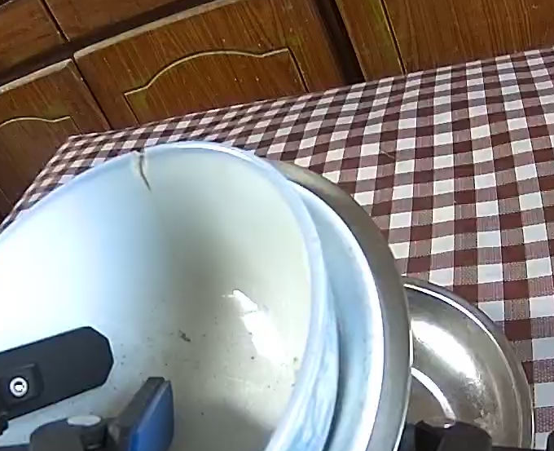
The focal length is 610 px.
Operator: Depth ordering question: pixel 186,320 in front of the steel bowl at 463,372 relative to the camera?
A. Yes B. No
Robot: A.
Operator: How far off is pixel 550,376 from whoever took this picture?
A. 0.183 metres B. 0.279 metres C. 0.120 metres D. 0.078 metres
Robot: B.
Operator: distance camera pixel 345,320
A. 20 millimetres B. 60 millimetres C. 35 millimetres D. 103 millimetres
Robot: D.
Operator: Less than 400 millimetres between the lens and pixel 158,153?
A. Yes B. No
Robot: A.
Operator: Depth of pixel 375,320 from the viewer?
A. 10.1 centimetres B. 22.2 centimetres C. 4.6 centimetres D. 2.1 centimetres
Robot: A.
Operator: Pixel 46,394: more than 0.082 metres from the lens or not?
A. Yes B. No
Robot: A.
